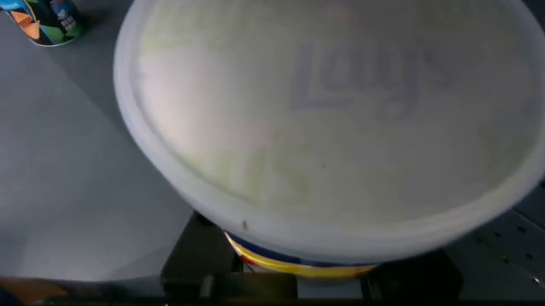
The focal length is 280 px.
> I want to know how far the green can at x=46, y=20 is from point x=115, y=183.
Approx. 20.8 centimeters
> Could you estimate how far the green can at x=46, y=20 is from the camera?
Approx. 30.2 centimeters
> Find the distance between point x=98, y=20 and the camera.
Approx. 36.1 centimeters
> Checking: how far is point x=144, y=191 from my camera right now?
Approx. 24.7 centimeters
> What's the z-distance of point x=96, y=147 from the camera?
Approx. 26.8 centimeters
